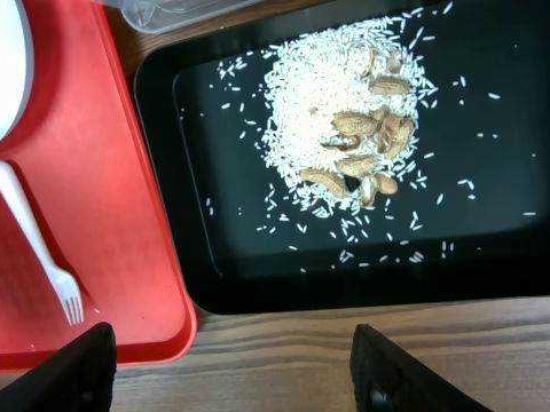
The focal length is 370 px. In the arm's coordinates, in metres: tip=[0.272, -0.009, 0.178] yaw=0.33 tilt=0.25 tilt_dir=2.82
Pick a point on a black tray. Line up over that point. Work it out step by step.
Black tray: pixel (517, 44)
Where the gripper would land: (285, 185)
Offset right in the picture: about 0.131 m
Offset up in the picture: about 0.093 m
Picture right, in the arm's axes = (cos(yaw), sin(yaw)) = (cos(0.33), sin(0.33)) = (0.946, 0.324)
Picture up, in the arm's axes = (-sin(yaw), cos(yaw)) = (-0.324, 0.946)
Move = offset right * picture right + offset up * picture up = 0.131 * (0.946, 0.324) + 0.093 * (-0.324, 0.946) = (0.094, 0.130) m
Target = tip + move = (0.272, -0.009) + (0.094, 0.130) = (0.366, 0.121) m
Length of the move = sqrt(0.094^2 + 0.130^2) = 0.160 m
Lined up to begin with (within 0.02 m)? 0.160 >= 0.02, so no
